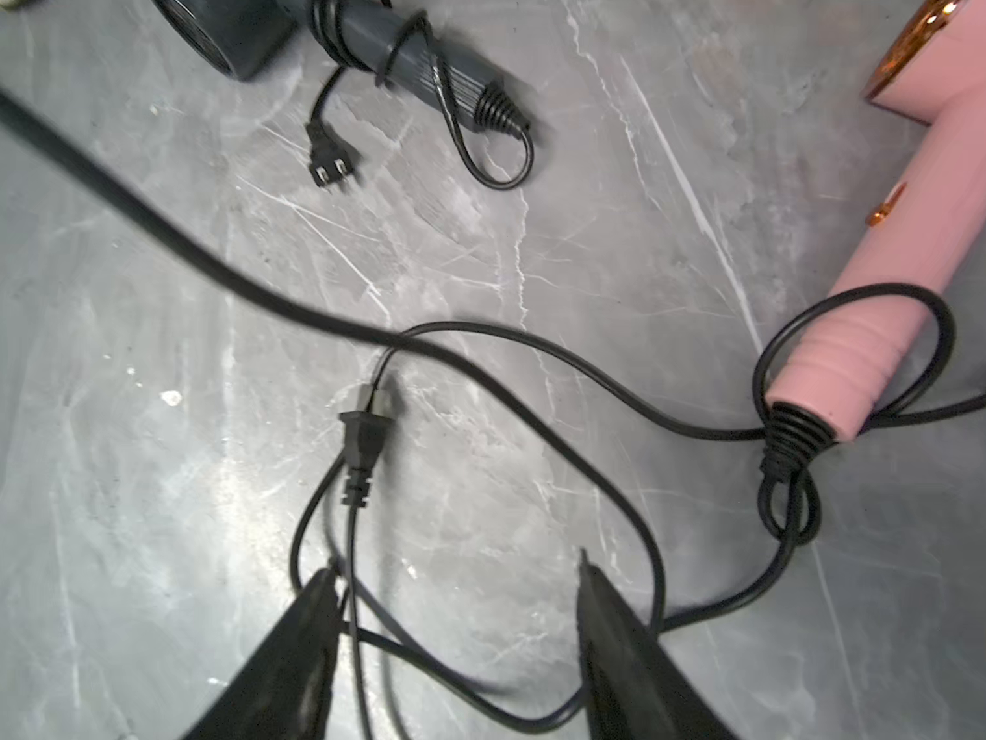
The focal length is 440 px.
1. How much approach distance remains between the fingertips and the handle at [849, 354]? Roughly is fine.
100 mm
2. Measured only along the gripper's pointing direction, how far away from the fingertips is the plug at [329, 156]? Roughly is fine.
237 mm
3. Is my end effector aligned on the plug at [329, 156] inside 45 mm? Answer yes or no.
No
4. Straight-line distance, gripper fingertips to the pink hair dryer? Roughly is fine.
302 mm
